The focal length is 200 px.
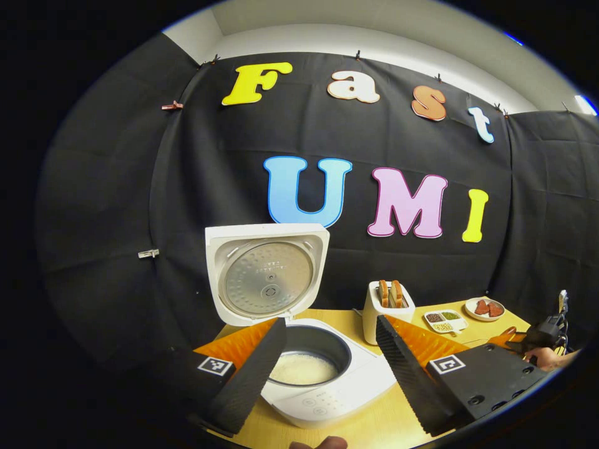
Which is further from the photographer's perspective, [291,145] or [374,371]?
[291,145]

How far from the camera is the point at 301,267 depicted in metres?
0.407

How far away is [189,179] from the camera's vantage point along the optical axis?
0.731 meters

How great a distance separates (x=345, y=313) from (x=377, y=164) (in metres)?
0.687

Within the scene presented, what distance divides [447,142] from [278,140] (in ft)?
2.546

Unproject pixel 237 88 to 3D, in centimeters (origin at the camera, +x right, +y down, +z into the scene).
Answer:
(-31.4, -69.7, 68.1)

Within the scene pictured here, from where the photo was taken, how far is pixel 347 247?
74.7 cm

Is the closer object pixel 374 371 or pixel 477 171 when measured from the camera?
pixel 374 371

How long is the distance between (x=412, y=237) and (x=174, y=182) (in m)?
1.056

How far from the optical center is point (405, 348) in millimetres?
79

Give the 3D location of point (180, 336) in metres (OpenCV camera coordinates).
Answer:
(-0.642, 0.631, 0.731)

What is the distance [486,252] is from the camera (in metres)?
0.731

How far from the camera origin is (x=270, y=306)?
0.399m

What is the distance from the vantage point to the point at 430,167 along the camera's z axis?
69.7cm

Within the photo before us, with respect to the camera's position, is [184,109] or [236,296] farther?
[184,109]

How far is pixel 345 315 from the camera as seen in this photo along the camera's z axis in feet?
2.214

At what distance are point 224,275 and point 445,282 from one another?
97.1cm

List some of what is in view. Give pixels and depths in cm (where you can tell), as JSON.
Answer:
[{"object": "white toaster", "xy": [377, 309], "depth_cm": 46.1}, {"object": "round plate", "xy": [484, 309], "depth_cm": 49.7}, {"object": "wooden table", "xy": [376, 427]}, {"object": "rice cooker", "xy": [326, 386]}]
